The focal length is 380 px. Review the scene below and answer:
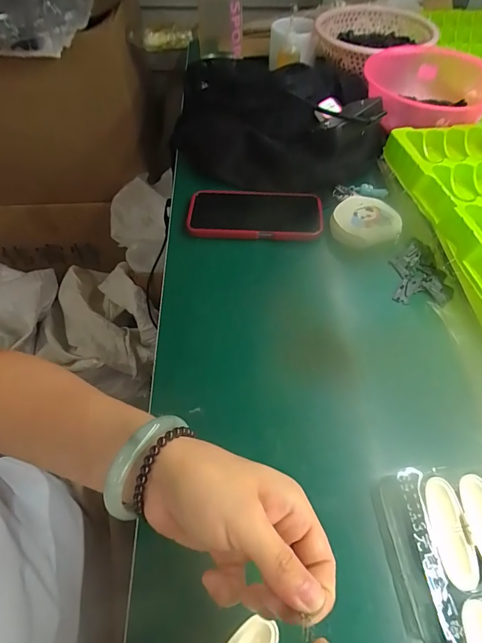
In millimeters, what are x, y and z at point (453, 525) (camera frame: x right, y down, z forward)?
(150, 144, 270)

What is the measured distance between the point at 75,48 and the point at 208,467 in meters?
0.833

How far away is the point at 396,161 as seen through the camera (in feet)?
1.594

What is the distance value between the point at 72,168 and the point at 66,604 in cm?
102.7

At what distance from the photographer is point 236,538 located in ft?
0.612

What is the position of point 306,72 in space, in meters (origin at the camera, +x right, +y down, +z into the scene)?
(0.086, -0.326, 0.499)

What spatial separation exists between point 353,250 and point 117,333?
2.160 feet

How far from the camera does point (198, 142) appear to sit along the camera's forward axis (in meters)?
0.560

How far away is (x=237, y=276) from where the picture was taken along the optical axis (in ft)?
1.487

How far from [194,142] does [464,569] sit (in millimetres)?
578

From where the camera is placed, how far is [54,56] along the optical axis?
0.763 meters

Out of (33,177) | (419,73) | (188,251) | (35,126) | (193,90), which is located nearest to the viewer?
(188,251)

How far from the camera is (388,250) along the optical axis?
0.445 metres

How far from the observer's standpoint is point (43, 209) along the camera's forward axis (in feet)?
3.426

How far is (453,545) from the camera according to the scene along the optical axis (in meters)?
0.265

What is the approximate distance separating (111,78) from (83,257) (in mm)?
543

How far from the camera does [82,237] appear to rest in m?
1.120

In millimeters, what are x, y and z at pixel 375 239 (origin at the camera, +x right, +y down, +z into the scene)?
(159, -97, 450)

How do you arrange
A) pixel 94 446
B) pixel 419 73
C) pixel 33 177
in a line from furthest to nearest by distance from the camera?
pixel 33 177, pixel 419 73, pixel 94 446

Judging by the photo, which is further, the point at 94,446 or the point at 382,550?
the point at 382,550

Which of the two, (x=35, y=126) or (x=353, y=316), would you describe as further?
(x=35, y=126)

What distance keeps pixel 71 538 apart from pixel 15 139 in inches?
39.60
